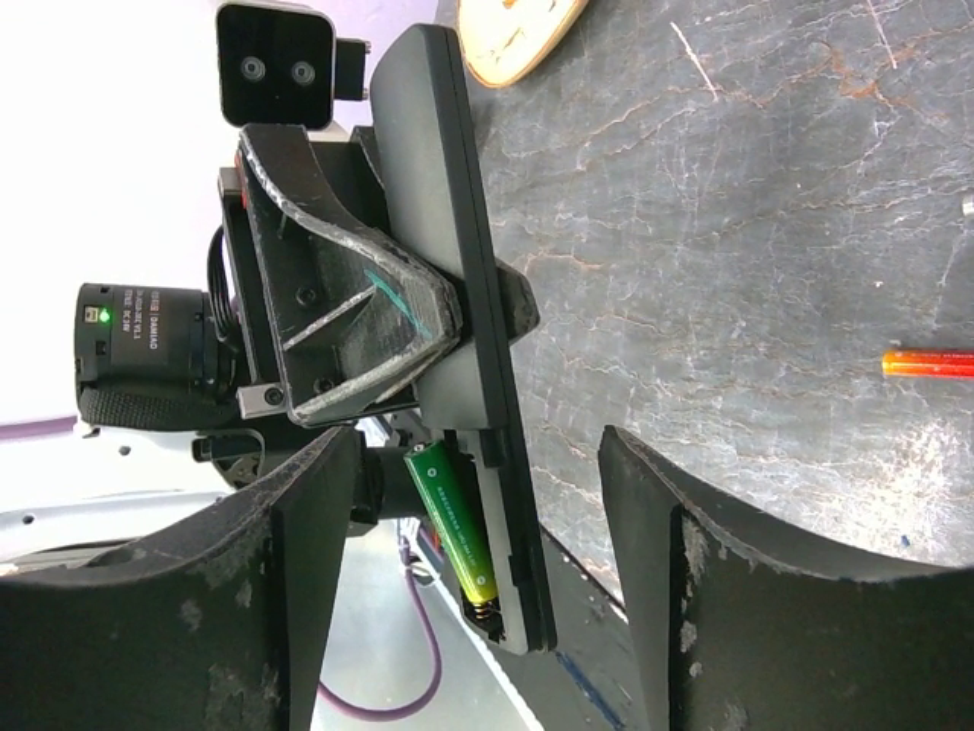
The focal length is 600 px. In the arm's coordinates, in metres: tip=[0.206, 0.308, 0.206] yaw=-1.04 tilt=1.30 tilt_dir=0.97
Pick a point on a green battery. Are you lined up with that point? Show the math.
Green battery: pixel (428, 463)
Going straight down, the gripper lands at: (475, 439)
Offset right in the image ≈ -0.007 m
Offset up in the image ≈ -0.006 m
Image right, in the arm's axes = (cos(yaw), sin(yaw)) = (cos(-1.04), sin(-1.04)) = (0.506, -0.862)
Image up, in the arm's axes = (-sin(yaw), cos(yaw)) = (0.862, 0.506)
Move = offset right · image right + offset up · image up = -0.007 · (0.506, -0.862) + (-0.006) · (0.862, 0.506) = (-0.009, 0.003) m
New position = tip + move = (0.206, 0.308) + (-0.009, 0.003) = (0.197, 0.311) m
Distance to move = √((-0.009)² + 0.003²) = 0.009 m
Lined up (within 0.02 m)? 0.009 < 0.02, so yes
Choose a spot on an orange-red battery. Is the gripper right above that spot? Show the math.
Orange-red battery: pixel (921, 364)
Going straight down, the gripper lands at: (475, 439)
Offset right in the image ≈ 0.034 m
Offset up in the image ≈ 0.031 m
Image right, in the arm's axes = (cos(yaw), sin(yaw)) = (cos(-1.04), sin(-1.04)) = (0.506, -0.862)
Image up, in the arm's axes = (-sin(yaw), cos(yaw)) = (0.862, 0.506)
Move = offset right · image right + offset up · image up = 0.034 · (0.506, -0.862) + 0.031 · (0.862, 0.506) = (0.044, -0.014) m
New position = tip + move = (0.206, 0.308) + (0.044, -0.014) = (0.250, 0.294) m
Distance to move = √(0.044² + (-0.014)²) = 0.046 m
Lined up (within 0.02 m)? 0.046 ≥ 0.02, so no
